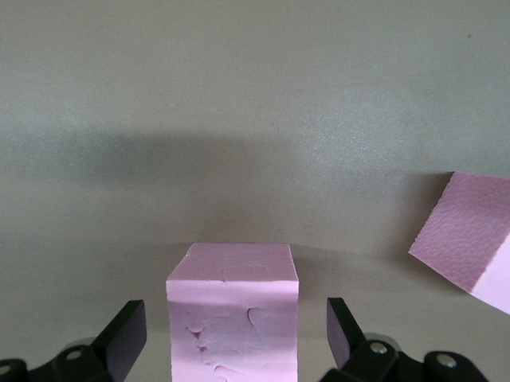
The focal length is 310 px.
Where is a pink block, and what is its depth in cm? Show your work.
Location: (233, 290)
Endpoints: (170, 312), (297, 312)
Apparent span = 297 - 170 = 127 px
Physical span ~ 6.1 cm
Distance = focal length * physical span / apparent span = 310 * 6.1 / 127 = 14.9 cm
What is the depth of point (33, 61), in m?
0.186
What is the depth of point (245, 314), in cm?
14.6
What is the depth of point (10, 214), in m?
0.199
